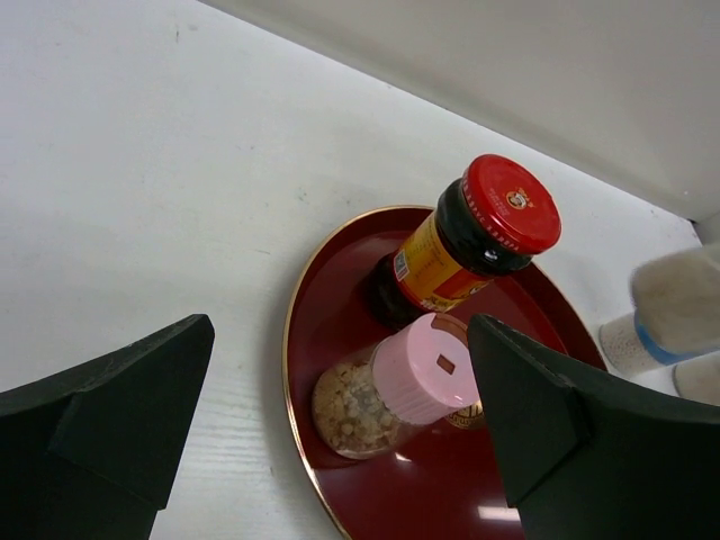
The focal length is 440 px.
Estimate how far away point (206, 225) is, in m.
0.312
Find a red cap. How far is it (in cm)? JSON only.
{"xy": [506, 197], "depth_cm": 24.1}
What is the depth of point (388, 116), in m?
0.475
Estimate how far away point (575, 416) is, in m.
0.078
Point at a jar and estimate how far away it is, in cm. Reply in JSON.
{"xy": [496, 218], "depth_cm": 22.8}
